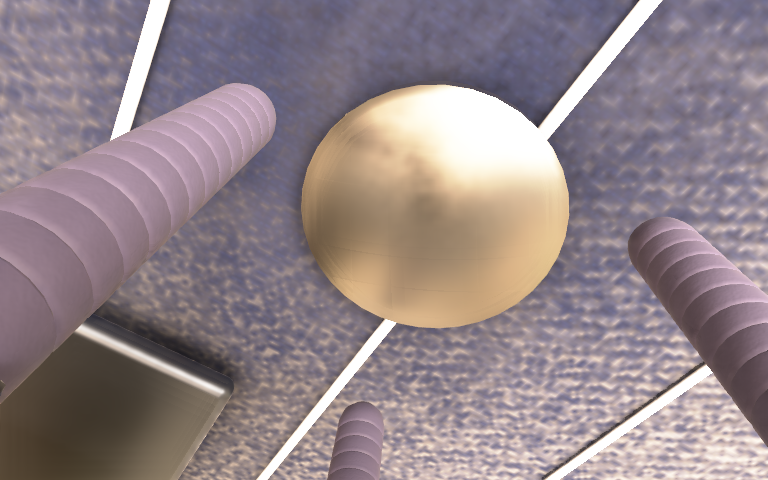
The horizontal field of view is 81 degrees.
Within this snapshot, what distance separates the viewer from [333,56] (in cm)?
14.0

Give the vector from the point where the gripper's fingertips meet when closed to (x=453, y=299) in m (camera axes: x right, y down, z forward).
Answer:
(0.014, 0.013, 0.024)

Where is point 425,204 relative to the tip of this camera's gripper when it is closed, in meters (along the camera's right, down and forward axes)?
(0.003, -0.021, 0.008)

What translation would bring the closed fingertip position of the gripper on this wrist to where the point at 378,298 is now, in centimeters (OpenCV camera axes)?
(-1.3, 1.3, 2.8)

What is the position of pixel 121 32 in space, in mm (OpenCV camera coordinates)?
(-83, -65, 142)

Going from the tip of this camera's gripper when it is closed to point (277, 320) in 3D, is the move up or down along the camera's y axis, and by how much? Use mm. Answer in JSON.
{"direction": "down", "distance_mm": 25}

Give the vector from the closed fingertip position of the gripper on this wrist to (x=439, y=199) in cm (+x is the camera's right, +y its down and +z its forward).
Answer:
(0.7, -2.2, 0.7)

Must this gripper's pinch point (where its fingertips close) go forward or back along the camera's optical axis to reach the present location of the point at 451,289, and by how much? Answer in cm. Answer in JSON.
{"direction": "forward", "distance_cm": 2.2}

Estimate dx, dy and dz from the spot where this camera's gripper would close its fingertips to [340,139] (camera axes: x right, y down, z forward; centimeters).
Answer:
(-2.5, -4.1, 0.2)

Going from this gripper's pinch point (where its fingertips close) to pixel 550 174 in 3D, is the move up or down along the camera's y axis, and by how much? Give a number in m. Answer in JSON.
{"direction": "up", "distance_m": 0.029}

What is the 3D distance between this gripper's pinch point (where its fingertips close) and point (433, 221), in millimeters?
19

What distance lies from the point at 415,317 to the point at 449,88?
0.273 ft

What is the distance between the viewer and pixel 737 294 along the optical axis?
8.9cm

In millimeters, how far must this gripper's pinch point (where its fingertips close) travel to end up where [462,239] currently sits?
22

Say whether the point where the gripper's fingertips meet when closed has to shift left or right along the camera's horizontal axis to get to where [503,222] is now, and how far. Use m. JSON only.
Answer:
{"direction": "right", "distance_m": 0.028}

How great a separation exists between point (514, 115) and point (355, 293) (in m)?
0.08

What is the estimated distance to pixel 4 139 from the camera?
16.3cm

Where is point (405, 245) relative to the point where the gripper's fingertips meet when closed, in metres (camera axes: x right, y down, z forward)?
(-0.004, -0.007, 0.016)

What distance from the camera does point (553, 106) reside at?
0.14 meters

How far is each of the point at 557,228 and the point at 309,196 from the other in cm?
8.3
